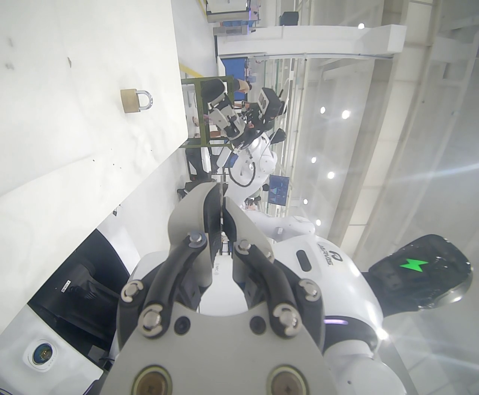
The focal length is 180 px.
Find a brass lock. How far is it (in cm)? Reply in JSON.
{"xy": [130, 100], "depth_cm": 35.8}
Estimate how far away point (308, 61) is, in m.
4.658
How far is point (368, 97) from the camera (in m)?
3.696
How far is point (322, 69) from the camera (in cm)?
468.4
